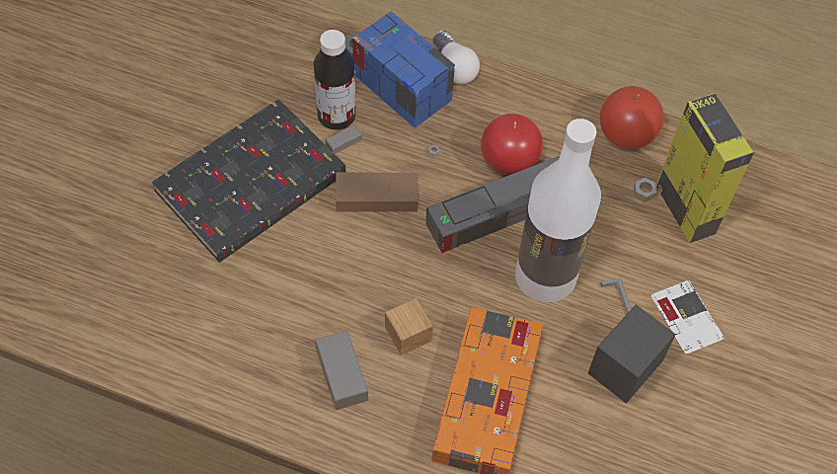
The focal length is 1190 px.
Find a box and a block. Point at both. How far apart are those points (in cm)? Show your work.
Box: pixel (483, 208), depth ≈ 145.3 cm
Block: pixel (376, 192), depth ≈ 148.1 cm
Offset across the image ≈ 13.3 cm
Depth offset = 148.1 - 145.3 = 2.8 cm
Distance = √(offset across the image² + depth offset²) = √(13.3² + 2.8²) = 13.6 cm
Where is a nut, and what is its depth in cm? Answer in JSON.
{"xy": [647, 186], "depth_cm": 151.8}
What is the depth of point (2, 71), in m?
1.592
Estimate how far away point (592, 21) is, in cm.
277.3
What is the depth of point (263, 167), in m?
1.500
